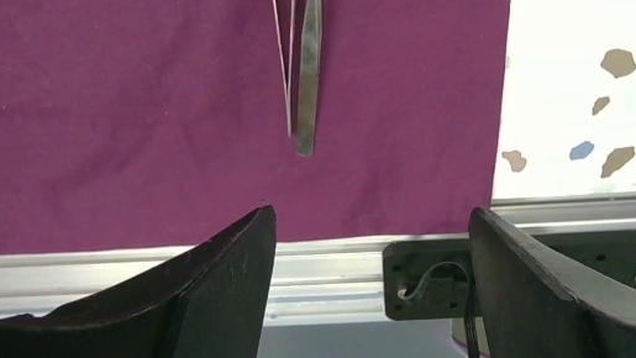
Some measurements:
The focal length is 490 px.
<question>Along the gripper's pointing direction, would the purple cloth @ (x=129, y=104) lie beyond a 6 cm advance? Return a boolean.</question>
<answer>True</answer>
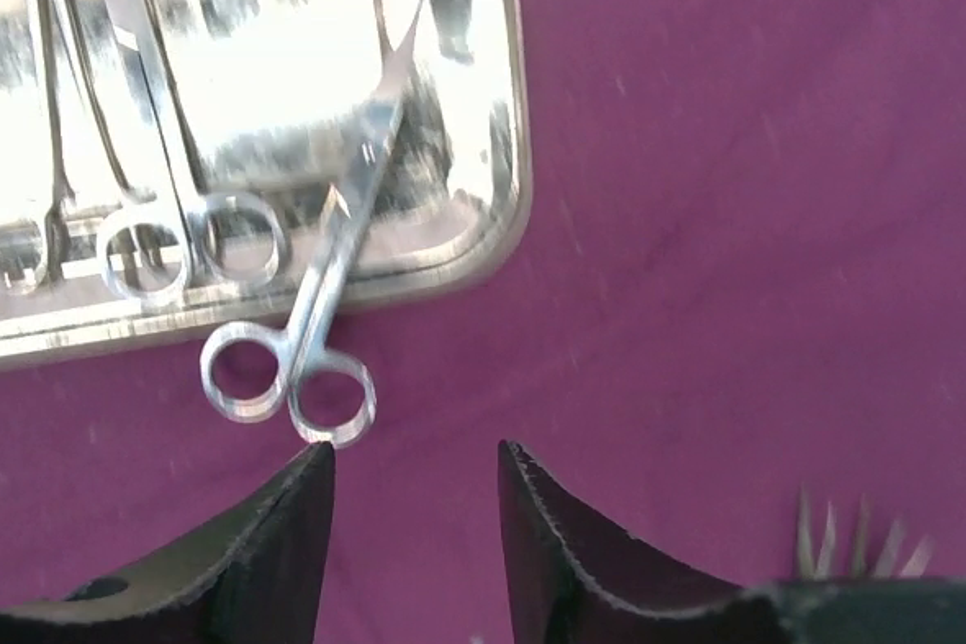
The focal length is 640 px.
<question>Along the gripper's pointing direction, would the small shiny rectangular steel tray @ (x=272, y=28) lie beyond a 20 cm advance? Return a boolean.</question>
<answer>False</answer>
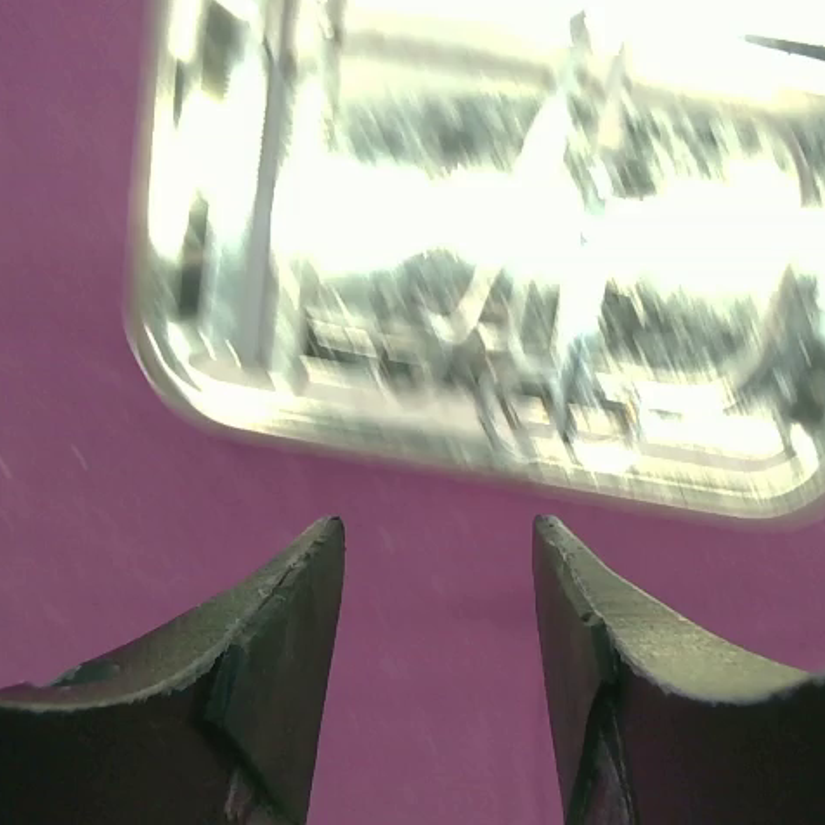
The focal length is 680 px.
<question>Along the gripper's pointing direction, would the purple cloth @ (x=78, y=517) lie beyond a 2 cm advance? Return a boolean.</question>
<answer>True</answer>
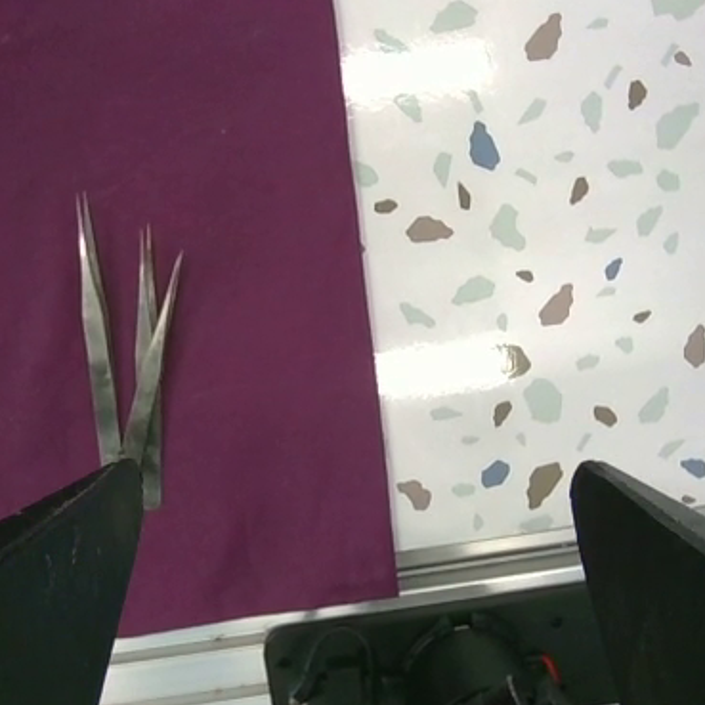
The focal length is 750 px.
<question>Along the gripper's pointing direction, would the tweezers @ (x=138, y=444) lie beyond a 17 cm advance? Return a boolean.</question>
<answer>False</answer>
